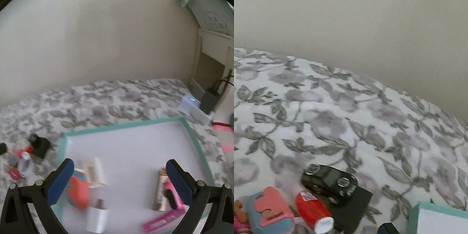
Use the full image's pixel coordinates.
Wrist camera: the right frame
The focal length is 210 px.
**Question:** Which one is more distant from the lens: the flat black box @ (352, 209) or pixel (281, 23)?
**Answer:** Pixel (281, 23) is deeper.

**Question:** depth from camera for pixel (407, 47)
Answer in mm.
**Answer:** Maybe 463 millimetres.

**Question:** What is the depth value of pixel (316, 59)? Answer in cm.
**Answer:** Depth: 51.4 centimetres.

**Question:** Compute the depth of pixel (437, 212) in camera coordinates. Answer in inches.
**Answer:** 9.9 inches, roughly.

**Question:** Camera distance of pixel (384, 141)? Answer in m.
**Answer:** 0.333 metres, roughly.

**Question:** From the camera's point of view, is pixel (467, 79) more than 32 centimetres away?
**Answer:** yes

